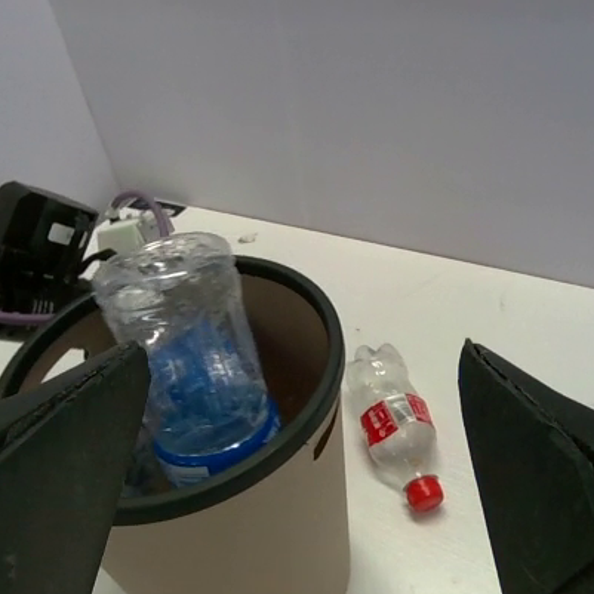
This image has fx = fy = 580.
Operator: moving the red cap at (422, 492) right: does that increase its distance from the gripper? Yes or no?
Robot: yes
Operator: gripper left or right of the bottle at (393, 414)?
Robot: left
